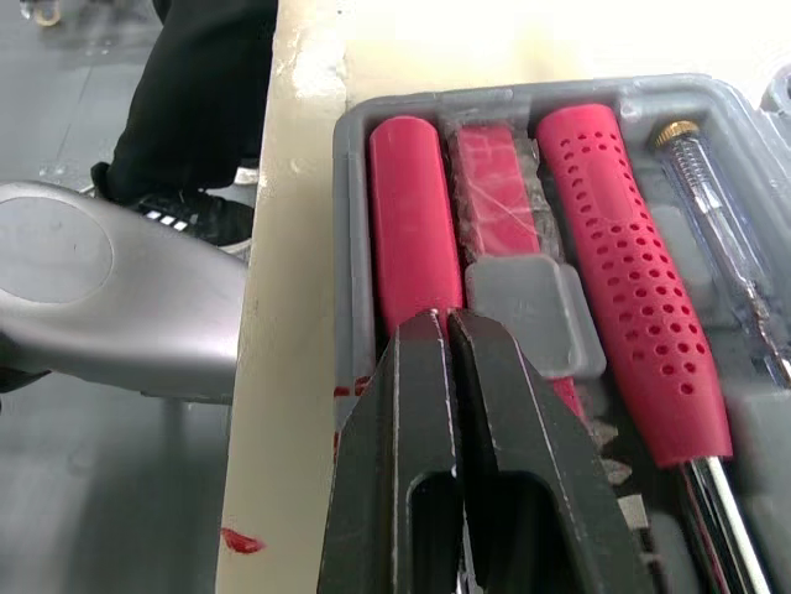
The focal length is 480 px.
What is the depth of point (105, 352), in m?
0.238
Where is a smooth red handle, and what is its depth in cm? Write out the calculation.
Location: (414, 210)
Endpoints: (374, 229), (451, 217)
Apparent size = sqrt((451 - 374)^2 + (229 - 217)^2) = 78 px
True size ≈ 1.9 cm
Depth = focal length * true size / apparent size = 480 * 1.9 / 78 = 11.7 cm
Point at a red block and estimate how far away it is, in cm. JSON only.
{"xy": [494, 204], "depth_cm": 11.7}
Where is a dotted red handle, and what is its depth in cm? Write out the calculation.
Location: (618, 285)
Endpoints: (590, 301), (676, 271)
Apparent size = sqrt((676 - 590)^2 + (301 - 271)^2) = 91 px
True size ≈ 2.0 cm
Depth = focal length * true size / apparent size = 480 * 2.0 / 91 = 10.5 cm
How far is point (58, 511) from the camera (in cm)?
77.7
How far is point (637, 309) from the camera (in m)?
0.104
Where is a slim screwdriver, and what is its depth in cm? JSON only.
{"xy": [717, 236], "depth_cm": 11.5}
